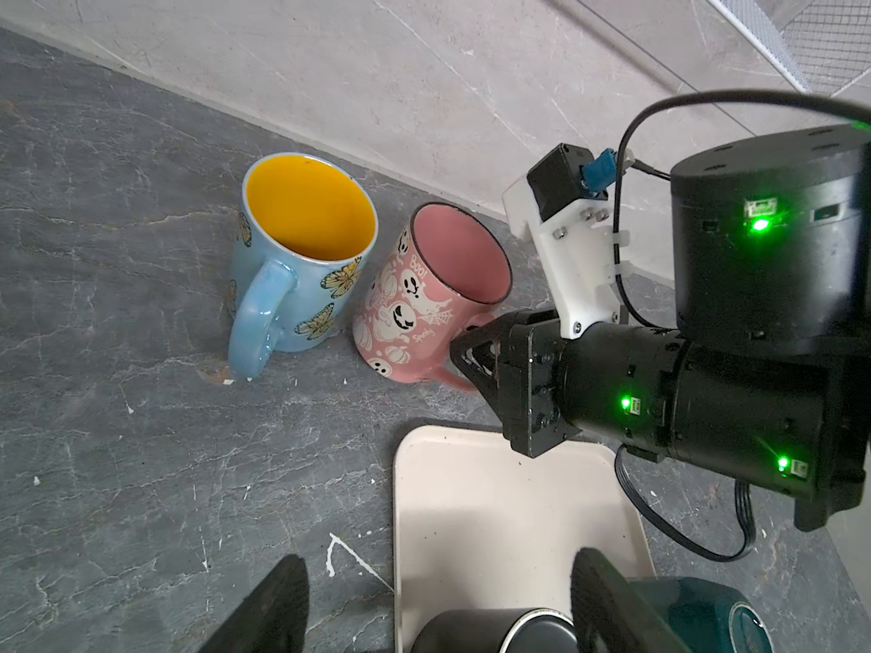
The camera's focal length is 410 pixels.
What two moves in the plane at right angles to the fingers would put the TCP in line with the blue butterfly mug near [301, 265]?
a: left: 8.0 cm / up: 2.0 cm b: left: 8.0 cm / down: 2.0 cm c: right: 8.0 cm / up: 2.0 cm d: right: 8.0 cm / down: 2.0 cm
a
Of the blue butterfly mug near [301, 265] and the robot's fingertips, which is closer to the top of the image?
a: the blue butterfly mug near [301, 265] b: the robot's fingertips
a
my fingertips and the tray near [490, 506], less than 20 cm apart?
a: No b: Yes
a
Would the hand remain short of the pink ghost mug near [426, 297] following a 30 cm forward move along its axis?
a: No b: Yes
a
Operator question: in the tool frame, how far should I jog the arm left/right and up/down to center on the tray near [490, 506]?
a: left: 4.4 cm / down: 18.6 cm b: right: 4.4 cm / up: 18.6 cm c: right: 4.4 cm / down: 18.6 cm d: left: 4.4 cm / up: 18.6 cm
c
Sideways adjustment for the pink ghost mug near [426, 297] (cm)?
Left: 0.7 cm.
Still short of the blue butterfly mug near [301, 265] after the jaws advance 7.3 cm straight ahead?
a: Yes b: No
a
